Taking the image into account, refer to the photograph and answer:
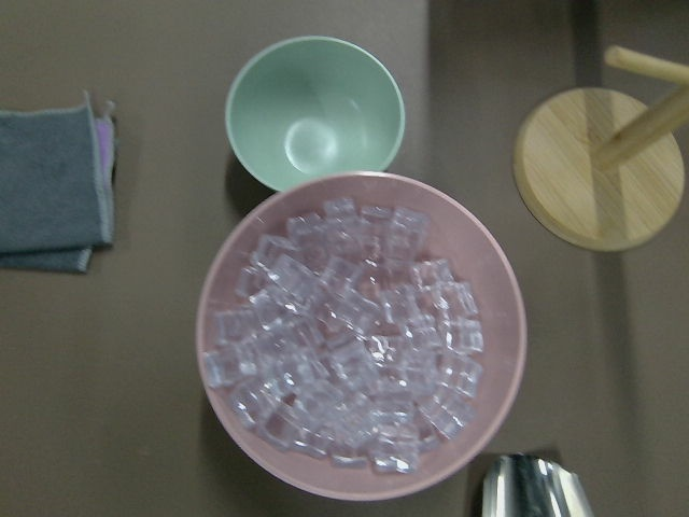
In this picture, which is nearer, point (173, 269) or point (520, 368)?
point (520, 368)

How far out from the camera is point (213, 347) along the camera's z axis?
30.8 cm

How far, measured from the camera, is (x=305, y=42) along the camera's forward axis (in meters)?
0.413

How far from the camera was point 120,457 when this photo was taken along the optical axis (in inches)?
14.45

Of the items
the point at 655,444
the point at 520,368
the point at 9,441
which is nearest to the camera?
the point at 520,368

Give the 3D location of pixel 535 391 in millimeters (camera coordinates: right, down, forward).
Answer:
(151, 107, 395)

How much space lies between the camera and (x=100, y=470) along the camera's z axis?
14.35 inches

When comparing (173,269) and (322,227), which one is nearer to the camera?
(322,227)

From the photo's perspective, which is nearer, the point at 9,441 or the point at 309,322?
the point at 309,322

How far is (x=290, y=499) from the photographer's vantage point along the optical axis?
0.366 meters

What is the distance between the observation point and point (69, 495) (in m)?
0.359

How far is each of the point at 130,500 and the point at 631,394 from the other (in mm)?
392

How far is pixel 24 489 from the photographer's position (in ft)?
1.175

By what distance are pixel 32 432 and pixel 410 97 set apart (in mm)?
413

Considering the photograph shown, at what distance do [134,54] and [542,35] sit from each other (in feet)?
1.273

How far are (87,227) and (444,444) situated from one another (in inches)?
12.44

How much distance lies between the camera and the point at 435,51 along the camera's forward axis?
1.556 ft

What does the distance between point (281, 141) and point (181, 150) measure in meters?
0.090

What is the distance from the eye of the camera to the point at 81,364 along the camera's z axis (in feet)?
1.250

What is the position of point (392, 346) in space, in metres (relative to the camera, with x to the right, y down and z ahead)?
(0.033, 0.063, 0.351)

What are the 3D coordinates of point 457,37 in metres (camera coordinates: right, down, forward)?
(0.107, -0.212, 0.480)

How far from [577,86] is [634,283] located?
0.193m

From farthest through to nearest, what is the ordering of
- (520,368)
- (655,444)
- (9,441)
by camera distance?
1. (655,444)
2. (9,441)
3. (520,368)
